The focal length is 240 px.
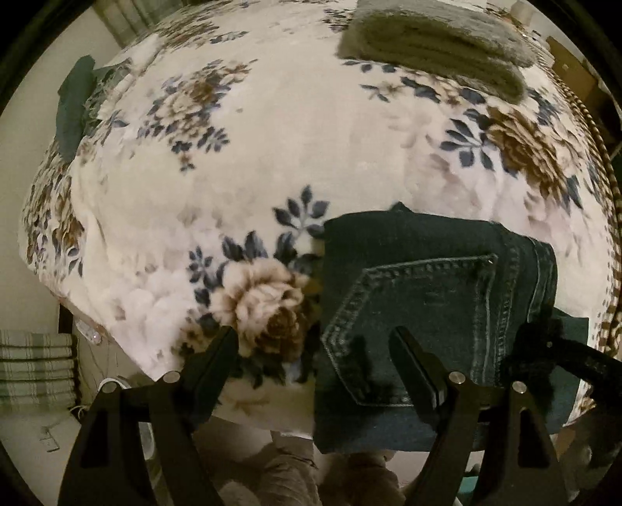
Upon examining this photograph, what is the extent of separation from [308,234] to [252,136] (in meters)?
0.150

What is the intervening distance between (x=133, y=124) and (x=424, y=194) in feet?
1.724

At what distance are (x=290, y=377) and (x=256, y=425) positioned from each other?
7.2cm

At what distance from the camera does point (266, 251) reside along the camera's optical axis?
23.7 centimetres

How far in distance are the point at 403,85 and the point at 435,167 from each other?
0.464ft

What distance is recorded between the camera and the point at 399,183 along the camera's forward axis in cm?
23.4

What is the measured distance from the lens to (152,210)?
0.853 ft

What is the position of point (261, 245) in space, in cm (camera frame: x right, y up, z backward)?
(-5.6, 1.7, -23.7)

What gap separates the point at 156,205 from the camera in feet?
0.854

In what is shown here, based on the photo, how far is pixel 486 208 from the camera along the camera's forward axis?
21.7cm

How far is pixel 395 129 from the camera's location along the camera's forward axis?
9.41 inches

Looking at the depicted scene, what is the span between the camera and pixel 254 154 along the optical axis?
0.254m

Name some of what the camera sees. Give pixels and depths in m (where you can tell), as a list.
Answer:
- dark green cloth (74, 105)
- folded olive-grey blanket (435, 51)
- floral blanket (253, 156): 0.254 m

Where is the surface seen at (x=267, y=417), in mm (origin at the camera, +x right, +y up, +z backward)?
(-52, -162, -207)

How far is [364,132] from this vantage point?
9.68 inches
